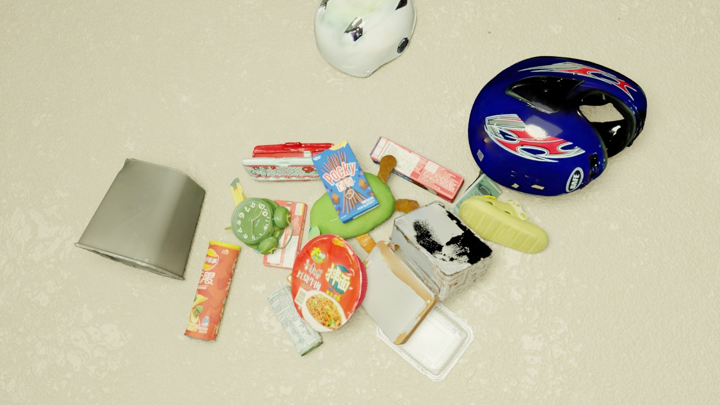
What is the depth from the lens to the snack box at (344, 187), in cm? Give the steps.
Edge pixels: (327, 148), (360, 214)
Actual span parallel to the image plane ≈ 15.3 cm
Span in pixels = √((360 − 327)² + (214 − 148)²) = 74 px
Focal length ≈ 520 px
Distance = focal length × actual span / span in pixels = 520 × 15.3 / 74 = 107.5 cm
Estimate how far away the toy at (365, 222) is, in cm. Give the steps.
Edge pixels: (310, 218), (396, 163)
Actual span parallel to the image plane ≈ 22.2 cm
Span in pixels = √((396 − 310)² + (218 − 163)²) = 102 px
Distance = focal length × actual span / span in pixels = 520 × 22.2 / 102 = 113.2 cm
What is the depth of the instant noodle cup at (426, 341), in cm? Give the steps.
Edge pixels: (378, 327), (443, 379)
Actual span parallel to the image plane ≈ 17.2 cm
Span in pixels = √((443 − 378)² + (379 − 327)²) = 83 px
Distance = focal length × actual span / span in pixels = 520 × 17.2 / 83 = 107.8 cm
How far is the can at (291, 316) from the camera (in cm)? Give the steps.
Edge pixels: (275, 290), (311, 350)
Actual span parallel to the image plane ≈ 15.1 cm
Span in pixels = √((311 − 275)² + (350 − 290)²) = 70 px
Distance = focal length × actual span / span in pixels = 520 × 15.1 / 70 = 112.2 cm
